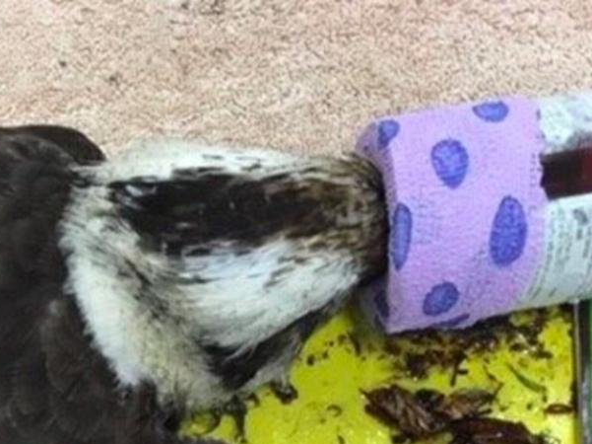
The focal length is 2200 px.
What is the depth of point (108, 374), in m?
0.58
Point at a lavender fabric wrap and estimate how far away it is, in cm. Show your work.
Location: (457, 211)
Opposite edges: (436, 328), (480, 103)
Size in the image = sqrt((480 - 436)^2 + (328 - 103)^2) = 229 px
Real size: about 6.2 cm
Distance = focal length * real size / size in the image = 2200 * 6.2 / 229 = 59.6 cm
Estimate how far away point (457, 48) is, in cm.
71.0
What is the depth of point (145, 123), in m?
0.71
